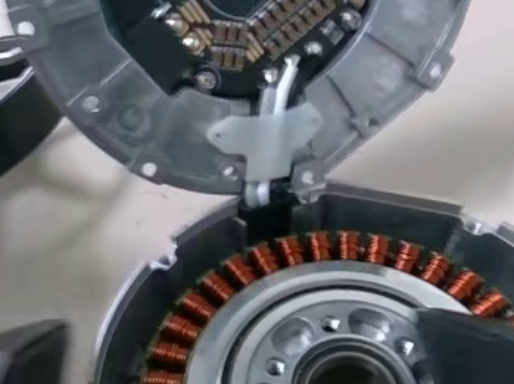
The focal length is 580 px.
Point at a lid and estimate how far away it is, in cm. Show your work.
Position in the image: (230, 53)
Edge pixels: (30, 55), (449, 55)
Size in the image = 449 - 30 = 419 px
True size ≈ 8.2 cm
Distance from the camera = focal length × true size / size in the image = 580 × 8.2 / 419 = 11.4 cm
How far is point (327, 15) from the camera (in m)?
0.11
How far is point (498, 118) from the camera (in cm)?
16.2
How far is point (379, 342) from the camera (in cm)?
10.6
